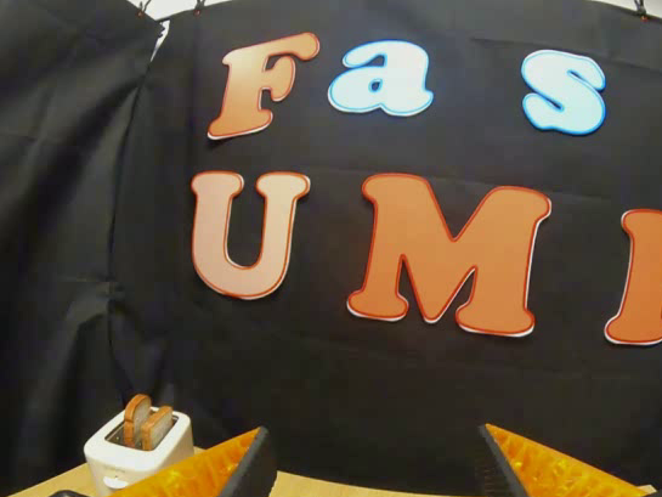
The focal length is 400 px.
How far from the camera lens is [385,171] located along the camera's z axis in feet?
2.596

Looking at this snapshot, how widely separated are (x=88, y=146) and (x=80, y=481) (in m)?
0.923

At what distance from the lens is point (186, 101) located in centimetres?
98.5

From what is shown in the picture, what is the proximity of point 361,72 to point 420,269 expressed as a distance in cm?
53.3

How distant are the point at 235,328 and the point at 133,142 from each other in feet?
2.211

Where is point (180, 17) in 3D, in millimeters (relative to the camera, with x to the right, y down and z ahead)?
(-535, -892, 1055)

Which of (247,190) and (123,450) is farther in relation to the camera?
(247,190)

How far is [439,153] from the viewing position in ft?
2.480

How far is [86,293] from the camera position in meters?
0.922

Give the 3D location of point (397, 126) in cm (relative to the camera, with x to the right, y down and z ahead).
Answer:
(13.4, -29.3, 79.1)

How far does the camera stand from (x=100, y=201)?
95.2 cm

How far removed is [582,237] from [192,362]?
946 mm

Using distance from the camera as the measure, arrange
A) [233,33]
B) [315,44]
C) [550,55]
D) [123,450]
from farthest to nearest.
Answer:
[233,33], [315,44], [550,55], [123,450]

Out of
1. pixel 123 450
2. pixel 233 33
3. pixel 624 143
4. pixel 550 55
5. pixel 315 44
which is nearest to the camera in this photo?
pixel 123 450

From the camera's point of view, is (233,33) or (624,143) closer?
(624,143)

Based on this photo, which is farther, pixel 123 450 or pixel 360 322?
pixel 360 322

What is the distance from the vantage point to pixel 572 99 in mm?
669

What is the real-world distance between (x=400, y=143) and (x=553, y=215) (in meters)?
0.348

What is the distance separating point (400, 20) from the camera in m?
0.816

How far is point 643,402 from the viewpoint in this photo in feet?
1.844

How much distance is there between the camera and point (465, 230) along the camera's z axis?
28.44 inches

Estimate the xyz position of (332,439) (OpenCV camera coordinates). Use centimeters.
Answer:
(-0.8, 47.9, 78.4)

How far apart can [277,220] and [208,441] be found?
68.7cm
